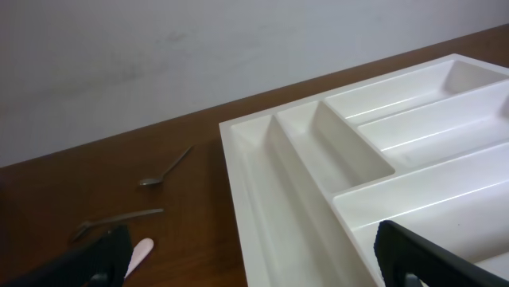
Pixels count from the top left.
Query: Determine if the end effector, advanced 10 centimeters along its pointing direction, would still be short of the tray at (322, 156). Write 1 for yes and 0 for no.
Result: 1
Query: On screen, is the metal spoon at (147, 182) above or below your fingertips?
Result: Above
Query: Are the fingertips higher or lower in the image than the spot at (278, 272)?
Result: Higher
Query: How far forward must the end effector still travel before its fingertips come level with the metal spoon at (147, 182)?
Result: 28.1 centimeters
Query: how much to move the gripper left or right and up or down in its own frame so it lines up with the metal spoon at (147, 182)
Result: Left by 17.8 centimeters and down by 17.0 centimeters
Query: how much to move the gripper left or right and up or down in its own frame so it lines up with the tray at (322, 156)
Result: Right by 10.0 centimeters and down by 11.5 centimeters
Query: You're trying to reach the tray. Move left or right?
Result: Right
